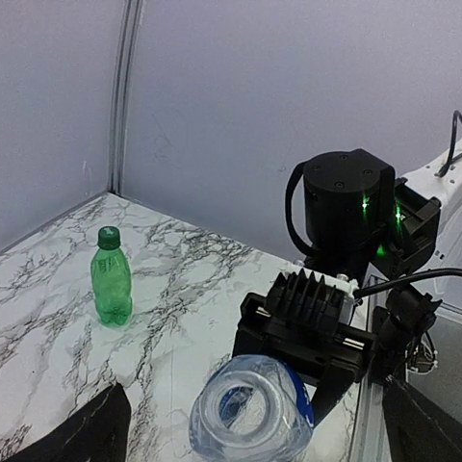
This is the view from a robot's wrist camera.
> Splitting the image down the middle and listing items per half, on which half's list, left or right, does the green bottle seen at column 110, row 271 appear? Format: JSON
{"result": "left"}
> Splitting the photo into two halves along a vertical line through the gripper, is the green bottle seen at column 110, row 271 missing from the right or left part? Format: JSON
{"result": "right"}
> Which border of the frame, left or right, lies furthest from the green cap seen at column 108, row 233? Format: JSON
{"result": "right"}
